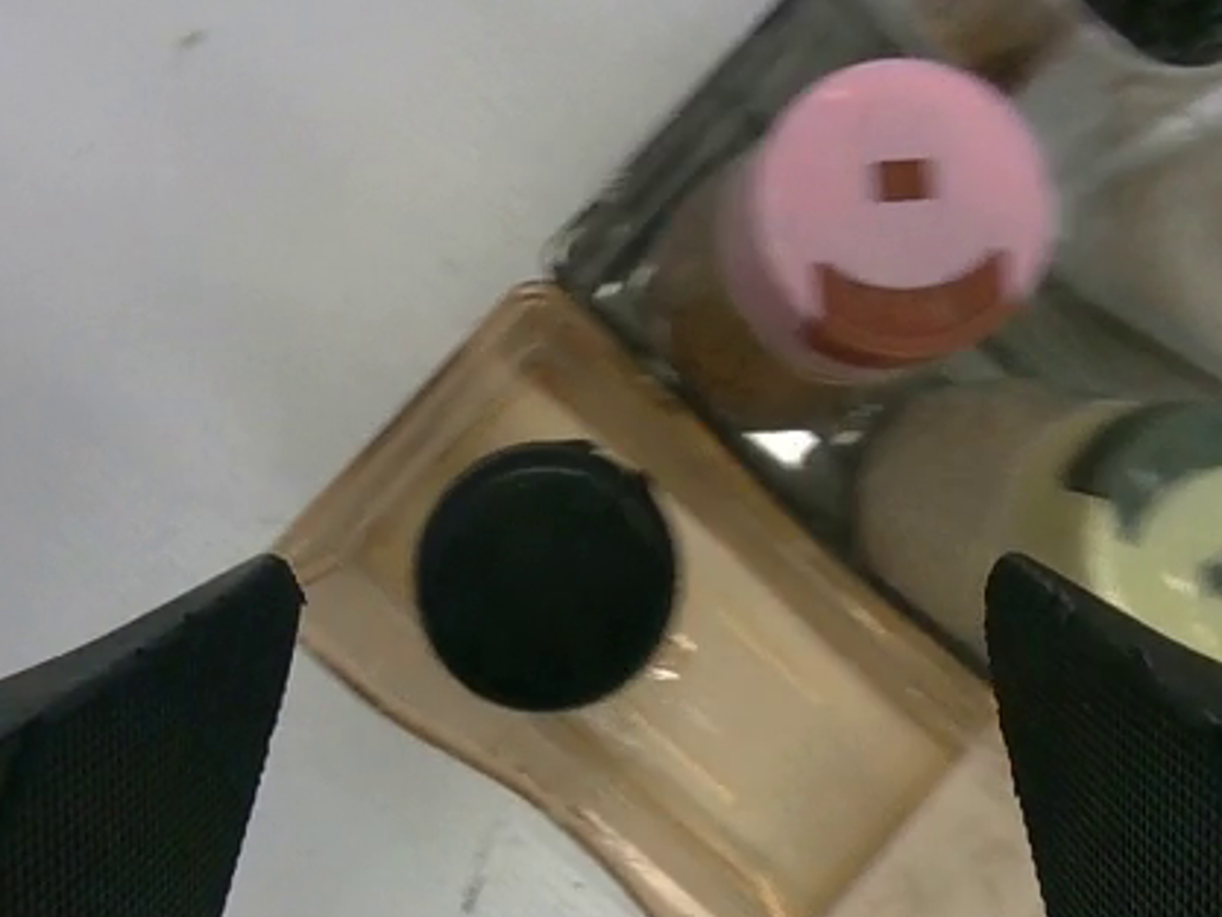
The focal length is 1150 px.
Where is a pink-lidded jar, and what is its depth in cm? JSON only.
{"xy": [877, 238], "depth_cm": 17.4}
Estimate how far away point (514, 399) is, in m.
0.27
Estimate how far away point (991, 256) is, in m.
0.18
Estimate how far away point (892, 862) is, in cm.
27.8
